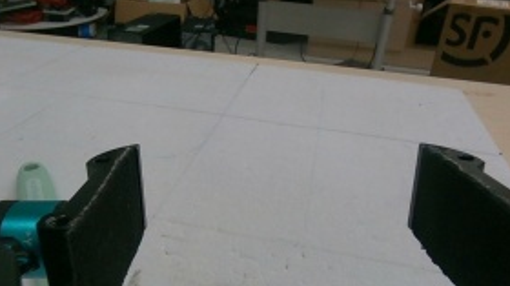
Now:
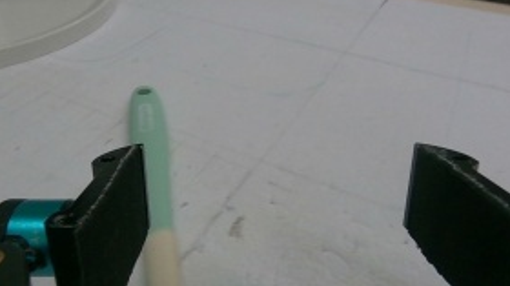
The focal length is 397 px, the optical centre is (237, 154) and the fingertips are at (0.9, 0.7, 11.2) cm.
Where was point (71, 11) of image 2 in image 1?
out of view
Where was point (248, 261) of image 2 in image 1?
out of view
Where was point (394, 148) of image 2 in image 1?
[271, 190]
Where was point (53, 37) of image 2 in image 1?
out of view
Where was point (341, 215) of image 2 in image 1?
[230, 254]
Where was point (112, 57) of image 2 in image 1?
out of view
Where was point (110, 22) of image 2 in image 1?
out of view
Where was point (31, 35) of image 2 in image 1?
out of view
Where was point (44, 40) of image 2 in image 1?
out of view
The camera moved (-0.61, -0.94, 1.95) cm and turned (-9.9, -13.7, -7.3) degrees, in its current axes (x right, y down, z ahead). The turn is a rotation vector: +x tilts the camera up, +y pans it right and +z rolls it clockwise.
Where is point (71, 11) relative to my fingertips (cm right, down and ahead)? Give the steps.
In image 1: out of view, so can't triangulate
Estimated depth ≈ 30.3 cm
Right of the camera = (x − centre x) × depth ÷ focal length = (71 − 237) × 30.3 ÷ 397 = -12.7 cm
Down from the camera = (y − centre y) × depth ÷ focal length = (11 − 154) × 30.3 ÷ 397 = -10.9 cm
Offset = (right, down, depth) − fingertips = (-12.7, -10.9, 30.3) − (0.9, 0.7, 11.2) = (-13.6, -11.6, 19.1) cm
Between the fingers? no
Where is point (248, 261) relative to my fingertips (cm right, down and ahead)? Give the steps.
In image 1: out of view, so can't triangulate
Estimated depth ≈ 14.8 cm
Right of the camera = (x − centre x) × depth ÷ focal length = (248 − 237) × 14.8 ÷ 397 = 0.4 cm
Down from the camera = (y − centre y) × depth ÷ focal length = (261 − 154) × 14.8 ÷ 397 = 4.0 cm
Offset = (right, down, depth) − fingertips = (0.4, 4.0, 14.8) − (0.9, 0.7, 11.2) = (-0.5, 3.3, 3.6) cm
Between the fingers? no
